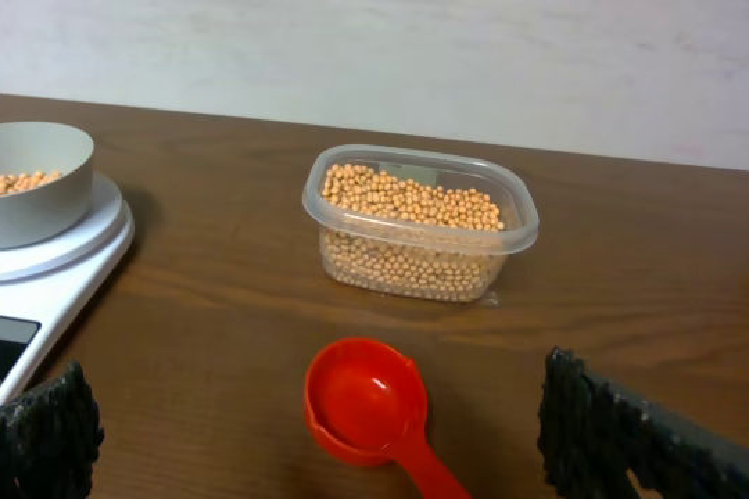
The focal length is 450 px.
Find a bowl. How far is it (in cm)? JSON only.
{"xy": [6, 221], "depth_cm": 27.8}
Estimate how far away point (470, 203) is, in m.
0.346
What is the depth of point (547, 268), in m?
0.372
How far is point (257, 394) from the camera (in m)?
0.263
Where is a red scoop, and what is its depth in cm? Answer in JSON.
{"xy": [364, 387], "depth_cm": 26.1}
